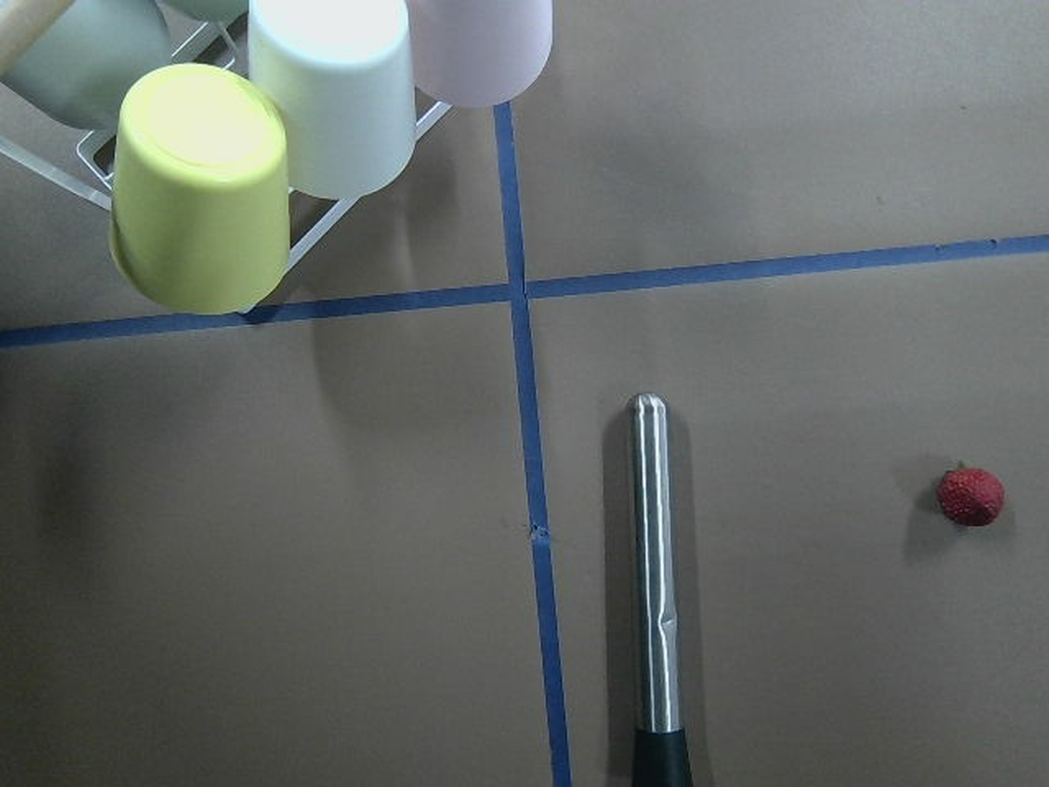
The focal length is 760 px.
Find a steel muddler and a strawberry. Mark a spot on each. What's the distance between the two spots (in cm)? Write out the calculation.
Steel muddler: at (651, 558), depth ≈ 39.4 cm
Strawberry: at (969, 494), depth ≈ 38.4 cm
Offset across the image ≈ 16.3 cm
Depth offset = 39.4 - 38.4 = 1.0 cm
Total distance = √(offset across the image² + depth offset²) = √(16.3² + 1.0²) = 16.3 cm
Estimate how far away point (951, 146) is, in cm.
42.4
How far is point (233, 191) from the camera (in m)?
0.277
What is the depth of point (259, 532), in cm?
41.6
